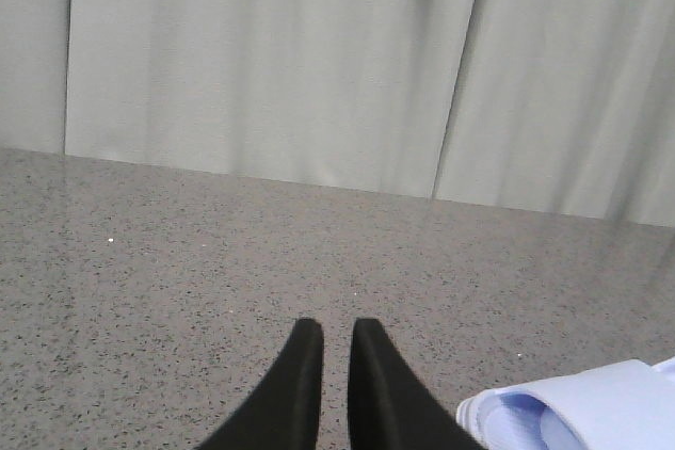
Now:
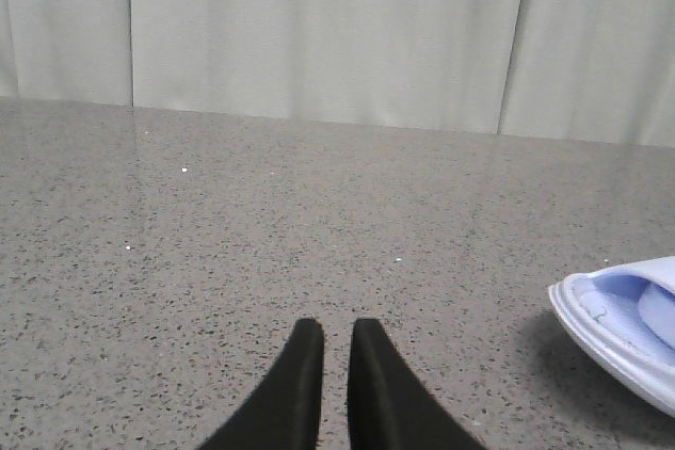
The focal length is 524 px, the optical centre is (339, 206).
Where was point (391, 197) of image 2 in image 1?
[322, 277]
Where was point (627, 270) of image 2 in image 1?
[528, 390]
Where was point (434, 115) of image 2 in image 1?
[373, 177]
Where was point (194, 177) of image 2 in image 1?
[120, 250]
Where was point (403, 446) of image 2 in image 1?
on the gripper
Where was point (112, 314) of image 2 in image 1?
[13, 432]
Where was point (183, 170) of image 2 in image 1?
[110, 240]
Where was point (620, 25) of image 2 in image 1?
[548, 103]
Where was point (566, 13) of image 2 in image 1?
[499, 91]
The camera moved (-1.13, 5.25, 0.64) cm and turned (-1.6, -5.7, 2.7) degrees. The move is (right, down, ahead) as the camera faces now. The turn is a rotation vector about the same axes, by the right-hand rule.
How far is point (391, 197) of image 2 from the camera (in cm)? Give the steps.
Match in image 1: (322, 277)
Lens distortion: small
With the camera's turn undone = (322, 277) rotated by (1.6, 5.7, -2.7) degrees = (377, 262)
Shift in y = 262 - 197 = 65 px
Pixels from centre = 262 - 206 = 56 px
Depth = (focal length * move down - pixels from centre * move ahead) / shift = (524 * 5.25 - 56 * 0.64) / 65 = (2751 - 35.84) / 65 = 2715.16 / 65 = 41.8 cm
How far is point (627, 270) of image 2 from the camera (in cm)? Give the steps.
Match in image 1: (528, 390)
Lens distortion: small
With the camera's turn undone = (528, 390) rotated by (1.6, 5.7, -2.7) degrees = (596, 371)
Shift in y = 371 - 270 = 101 px
Pixels from centre = 371 - 206 = 165 px
Depth = (focal length * move down - pixels from centre * move ahead) / shift = (524 * 5.25 - 165 * 0.64) / 101 = (2751 - 105.6) / 101 = 2645.4 / 101 = 26.2 cm
